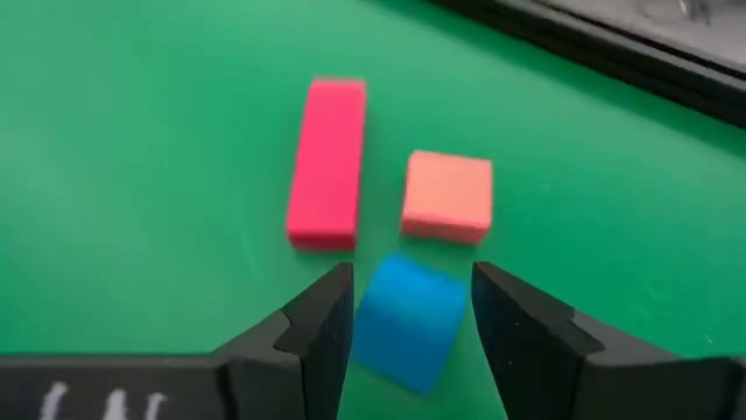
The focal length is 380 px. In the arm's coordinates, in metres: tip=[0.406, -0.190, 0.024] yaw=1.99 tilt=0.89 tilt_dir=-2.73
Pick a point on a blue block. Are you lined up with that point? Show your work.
Blue block: pixel (405, 317)
Going straight down, the gripper lands at: (407, 288)
Error right in the image ≈ -0.001 m
Error up in the image ≈ -0.009 m
Image right, in the arm's axes = (cos(yaw), sin(yaw)) = (cos(1.99), sin(1.99)) = (-0.407, 0.913)
Image up, in the arm's axes = (-sin(yaw), cos(yaw)) = (-0.913, -0.407)
Move = error right × image right + error up × image up = -0.001 × (-0.407, 0.913) + (-0.009) × (-0.913, -0.407) = (0.009, 0.003) m
Target = tip + move = (0.406, -0.190) + (0.009, 0.003) = (0.415, -0.187) m
Distance to move = √(0.009² + 0.003²) = 0.009 m
Lined up (within 0.02 m)? 0.009 < 0.02, so yes
